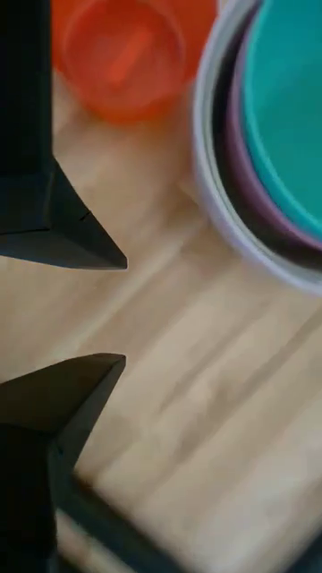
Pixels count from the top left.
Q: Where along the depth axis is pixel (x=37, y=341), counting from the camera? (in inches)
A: About 9.2 inches.
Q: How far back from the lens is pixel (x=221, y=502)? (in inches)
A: About 10.3 inches.
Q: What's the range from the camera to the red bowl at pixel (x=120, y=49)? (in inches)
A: About 9.3 inches.
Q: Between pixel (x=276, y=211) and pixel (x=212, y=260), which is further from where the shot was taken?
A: Pixel (x=212, y=260).
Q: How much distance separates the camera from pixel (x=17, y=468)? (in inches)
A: About 2.0 inches.
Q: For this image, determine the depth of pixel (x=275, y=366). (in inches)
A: About 10.6 inches.
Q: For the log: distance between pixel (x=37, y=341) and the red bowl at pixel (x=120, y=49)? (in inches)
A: About 9.7 inches.
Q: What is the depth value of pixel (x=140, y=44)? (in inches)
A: About 9.3 inches.
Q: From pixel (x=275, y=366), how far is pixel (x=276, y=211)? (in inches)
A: About 6.8 inches.
